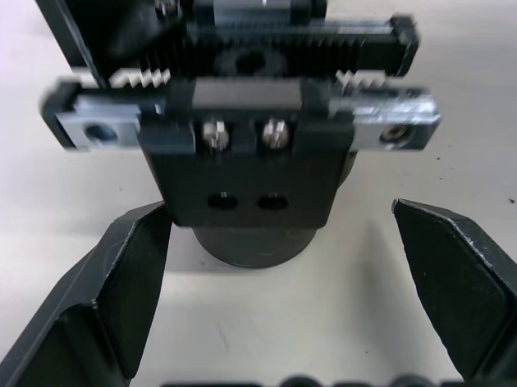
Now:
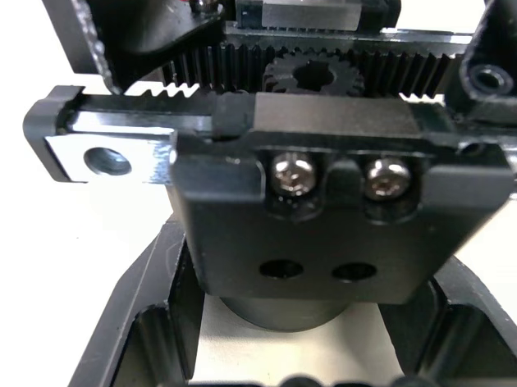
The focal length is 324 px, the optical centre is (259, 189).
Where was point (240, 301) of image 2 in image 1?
[202, 233]
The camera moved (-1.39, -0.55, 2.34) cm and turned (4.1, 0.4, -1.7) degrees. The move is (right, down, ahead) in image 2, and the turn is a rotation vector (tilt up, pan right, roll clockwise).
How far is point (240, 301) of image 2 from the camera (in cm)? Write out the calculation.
In image 1: (202, 233)
Lens distortion: small
Corrected for the turn = (202, 233) rotated by (-4.1, -0.4, 1.7) degrees = (197, 255)
Disparity in y = 255 - 301 = -46 px
Pixels from centre = 255 - 189 = 66 px
Depth = (focal length · move down - pixels from centre · move ahead) / disparity = (324 · (-0.55) - 66 · 2.34) / (-46) = (-178.2 - 154.44) / (-46) = -332.64 / (-46) = 7.2 cm
